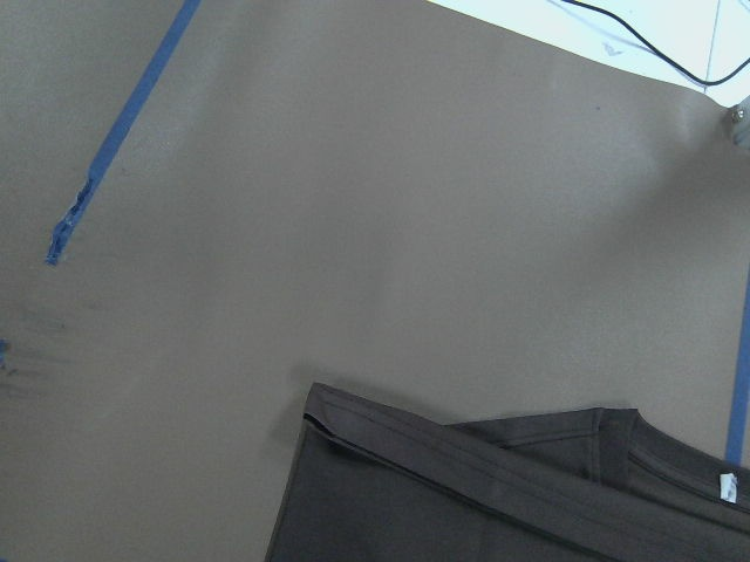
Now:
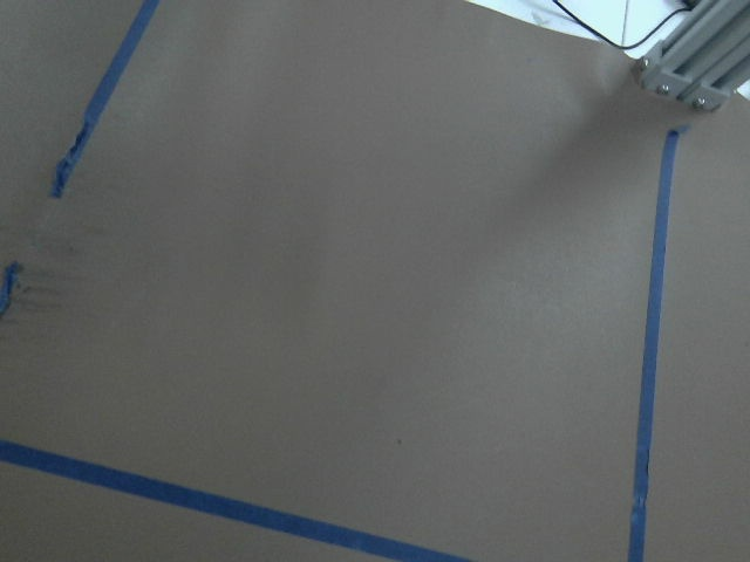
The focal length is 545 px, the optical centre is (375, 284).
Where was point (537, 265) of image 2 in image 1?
[598, 358]
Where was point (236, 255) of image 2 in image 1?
[246, 338]
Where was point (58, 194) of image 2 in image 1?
[53, 261]
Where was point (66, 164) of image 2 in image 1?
[65, 226]
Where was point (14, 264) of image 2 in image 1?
[1, 342]
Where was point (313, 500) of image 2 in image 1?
out of view
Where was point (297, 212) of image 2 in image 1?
[318, 287]
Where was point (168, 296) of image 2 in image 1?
[166, 385]
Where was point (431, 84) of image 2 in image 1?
[482, 137]
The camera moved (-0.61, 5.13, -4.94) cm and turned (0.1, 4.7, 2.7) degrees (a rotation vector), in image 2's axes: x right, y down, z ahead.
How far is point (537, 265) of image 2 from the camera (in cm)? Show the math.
Same point in image 1: (598, 358)
Lens distortion: small
With the camera's turn undone = (598, 358) rotated by (-0.1, -4.7, -2.7) degrees = (551, 348)
Disparity in y = 348 - 265 = 83 px
Pixels from centre = 348 - 284 = 64 px
Depth = (focal length × move down - pixels from centre × move ahead) / disparity = (545 × 5.13 - 64 × (-4.94)) / 83 = (2795.85 - (-316.16)) / 83 = 3112.01 / 83 = 37.5 cm
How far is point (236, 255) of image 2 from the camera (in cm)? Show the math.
Same point in image 1: (246, 338)
Lens distortion: small
With the camera's turn undone = (246, 338) rotated by (-0.1, -4.7, -2.7) degrees = (201, 347)
Disparity in y = 347 - 255 = 92 px
Pixels from centre = 347 - 284 = 63 px
Depth = (focal length × move down - pixels from centre × move ahead) / disparity = (545 × 5.13 - 63 × (-4.94)) / 92 = (2795.85 - (-311.22)) / 92 = 3107.07 / 92 = 33.8 cm
